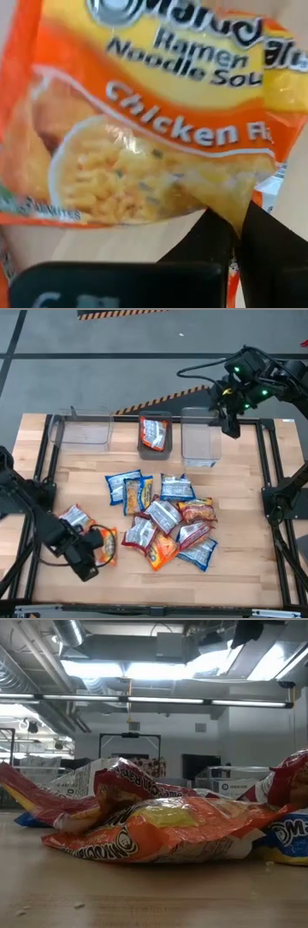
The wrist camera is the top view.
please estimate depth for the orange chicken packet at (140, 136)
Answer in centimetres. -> The camera is 10.5 centimetres from the orange chicken packet at (140, 136).
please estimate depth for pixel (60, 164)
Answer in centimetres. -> The camera is 11.1 centimetres from pixel (60, 164).
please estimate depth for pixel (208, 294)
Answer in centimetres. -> The camera is 3.5 centimetres from pixel (208, 294).
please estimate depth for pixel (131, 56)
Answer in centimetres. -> The camera is 10.6 centimetres from pixel (131, 56).
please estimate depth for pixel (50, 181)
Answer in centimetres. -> The camera is 11.3 centimetres from pixel (50, 181).
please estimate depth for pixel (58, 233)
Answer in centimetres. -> The camera is 15.2 centimetres from pixel (58, 233).
